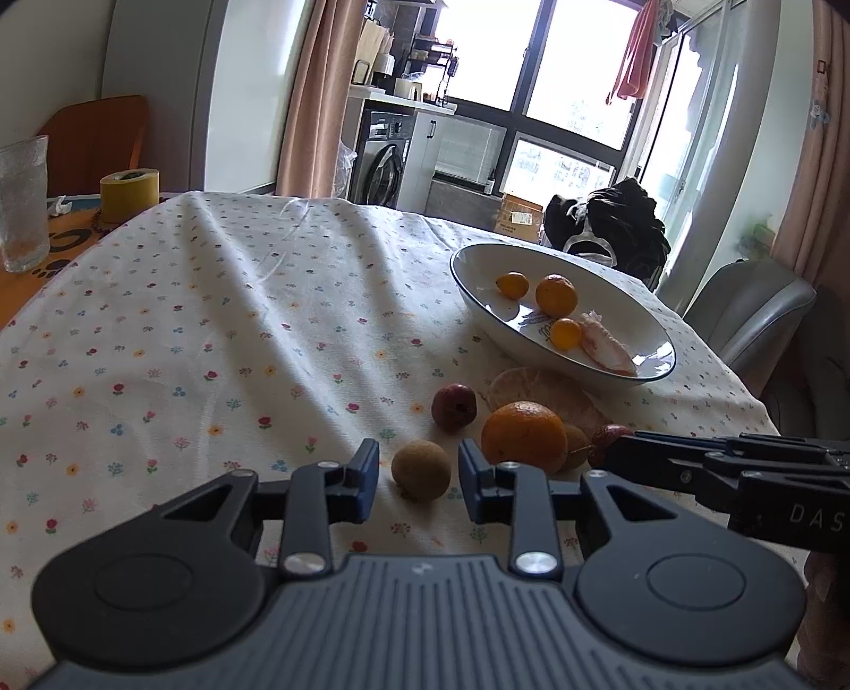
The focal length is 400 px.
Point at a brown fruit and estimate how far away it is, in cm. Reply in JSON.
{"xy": [420, 469], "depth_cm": 16.8}
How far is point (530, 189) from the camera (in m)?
2.662
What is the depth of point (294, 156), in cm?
108.4
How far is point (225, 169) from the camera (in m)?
0.859
